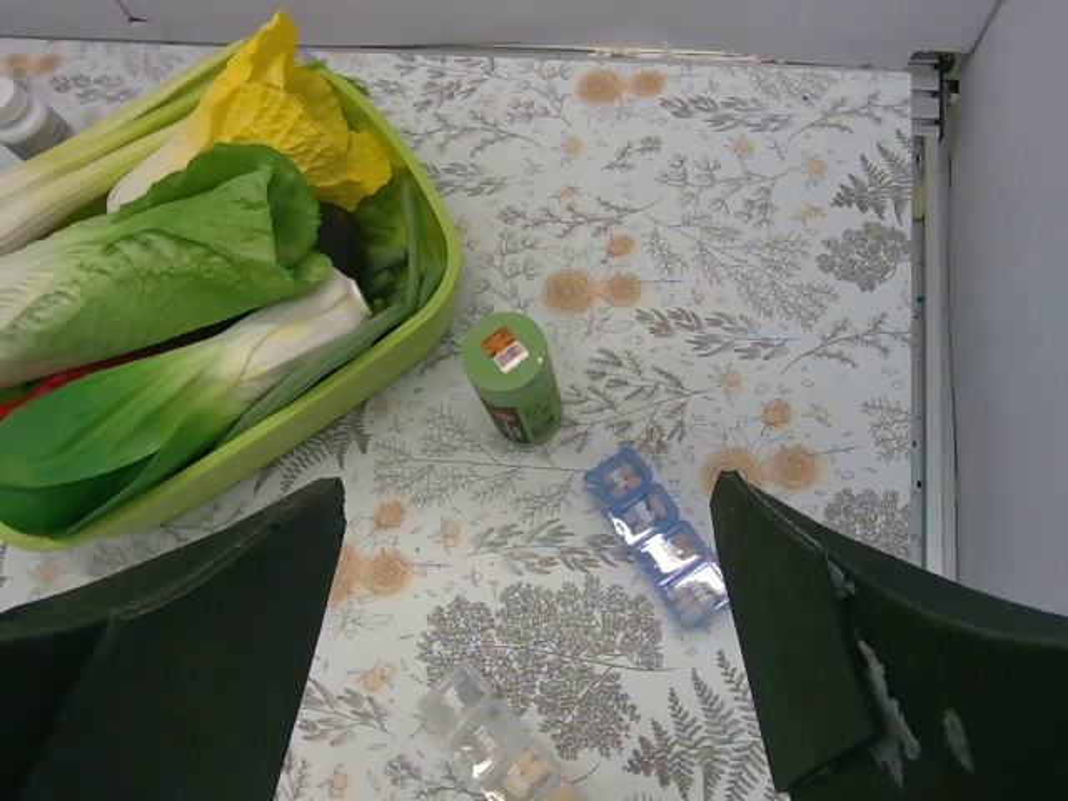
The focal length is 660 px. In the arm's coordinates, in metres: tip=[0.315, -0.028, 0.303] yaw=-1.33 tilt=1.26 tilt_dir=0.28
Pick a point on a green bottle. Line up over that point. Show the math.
Green bottle: at (506, 359)
Where the gripper would land: (588, 608)
Offset right in the image ≈ -0.036 m
Offset up in the image ≈ 0.124 m
Image right, in the arm's axes = (cos(yaw), sin(yaw)) = (cos(-1.33), sin(-1.33)) = (0.238, -0.971)
Image up, in the arm's axes = (-sin(yaw), cos(yaw)) = (0.971, 0.238)
Move = offset right × image right + offset up × image up = -0.036 × (0.238, -0.971) + 0.124 × (0.971, 0.238) = (0.112, 0.064) m
New position = tip + move = (0.315, -0.028) + (0.112, 0.064) = (0.427, 0.036) m
Length of the move = √(0.112² + 0.064²) = 0.129 m
Lined up before the move (within 0.02 m)? 0.129 ≥ 0.02, so no
